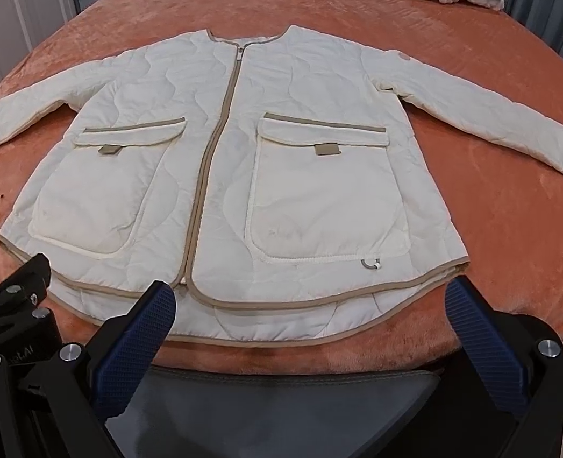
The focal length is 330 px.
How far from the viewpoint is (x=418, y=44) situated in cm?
62.6

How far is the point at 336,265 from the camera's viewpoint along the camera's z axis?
285 millimetres

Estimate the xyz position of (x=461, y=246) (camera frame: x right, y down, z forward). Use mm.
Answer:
(164, 20, 274)

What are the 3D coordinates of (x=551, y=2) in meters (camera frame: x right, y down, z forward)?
(1.415, -1.133, 0.978)

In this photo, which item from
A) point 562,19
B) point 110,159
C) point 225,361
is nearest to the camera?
point 225,361

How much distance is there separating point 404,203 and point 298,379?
20.0cm

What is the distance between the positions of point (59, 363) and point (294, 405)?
0.23 m

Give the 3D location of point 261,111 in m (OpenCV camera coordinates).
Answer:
(-0.029, -0.155, 0.422)

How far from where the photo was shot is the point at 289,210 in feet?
1.03

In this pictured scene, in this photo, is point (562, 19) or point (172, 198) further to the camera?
point (562, 19)

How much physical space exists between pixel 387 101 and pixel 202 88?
0.28m

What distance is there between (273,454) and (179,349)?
0.396 feet

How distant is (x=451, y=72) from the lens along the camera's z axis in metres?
0.55

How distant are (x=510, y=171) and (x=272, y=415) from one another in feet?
1.41

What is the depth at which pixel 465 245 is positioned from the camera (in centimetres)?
32.0

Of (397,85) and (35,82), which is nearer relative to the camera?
(397,85)

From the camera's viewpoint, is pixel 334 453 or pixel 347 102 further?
pixel 347 102

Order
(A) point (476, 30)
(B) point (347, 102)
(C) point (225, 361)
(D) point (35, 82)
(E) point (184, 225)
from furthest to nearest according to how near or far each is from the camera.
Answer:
(A) point (476, 30) → (D) point (35, 82) → (B) point (347, 102) → (E) point (184, 225) → (C) point (225, 361)

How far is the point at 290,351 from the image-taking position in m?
0.27

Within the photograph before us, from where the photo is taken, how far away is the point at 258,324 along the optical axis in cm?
26.5

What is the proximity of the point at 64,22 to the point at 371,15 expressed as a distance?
71.91 inches

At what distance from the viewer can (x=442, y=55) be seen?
60.1 cm

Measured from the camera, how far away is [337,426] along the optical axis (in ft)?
0.78
